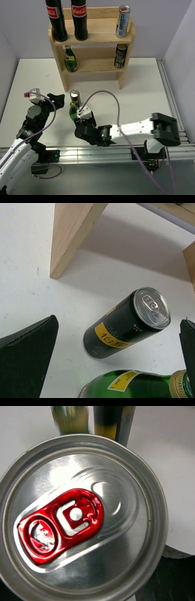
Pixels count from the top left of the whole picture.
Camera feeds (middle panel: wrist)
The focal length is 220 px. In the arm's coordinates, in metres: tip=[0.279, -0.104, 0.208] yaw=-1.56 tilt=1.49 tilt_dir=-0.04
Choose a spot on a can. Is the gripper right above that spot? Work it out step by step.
Can: pixel (125, 323)
Spot straight below the gripper: (39, 379)
Gap right in the picture ≈ 0.055 m
Gap up in the picture ≈ 0.048 m
Picture right, in the arm's axes = (cos(yaw), sin(yaw)) = (cos(-1.56), sin(-1.56)) = (0.011, -1.000)
Picture up, in the arm's axes = (-sin(yaw), cos(yaw)) = (1.000, 0.011)
Move = gap right × picture right + gap up × picture up = 0.055 × (0.011, -1.000) + 0.048 × (1.000, 0.011) = (0.049, -0.054) m
New position = tip + move = (0.279, -0.104) + (0.049, -0.054) = (0.328, -0.158) m
Length of the move = √(0.049² + (-0.054)²) = 0.073 m
Lined up (within 0.02 m)? 0.073 ≥ 0.02, so no
